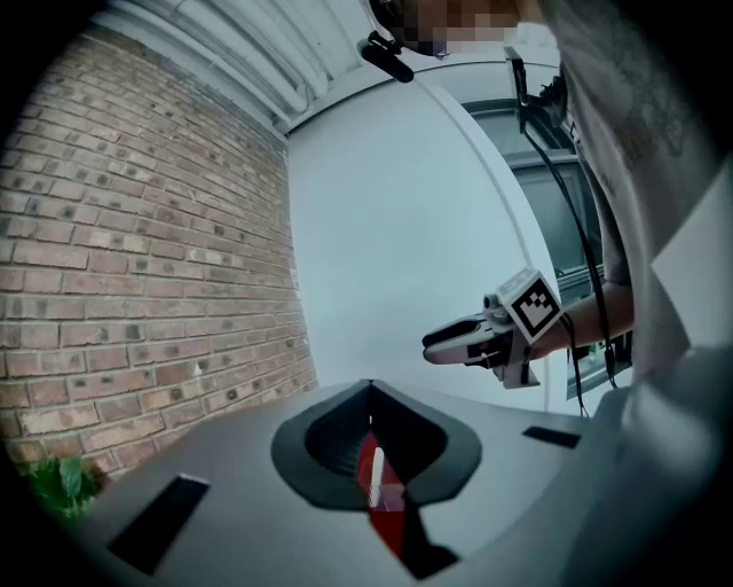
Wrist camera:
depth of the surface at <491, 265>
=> About 0.58 m from the camera.
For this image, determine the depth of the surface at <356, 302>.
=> It's about 0.78 m away.
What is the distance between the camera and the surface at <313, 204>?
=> I'd say 0.89 m.
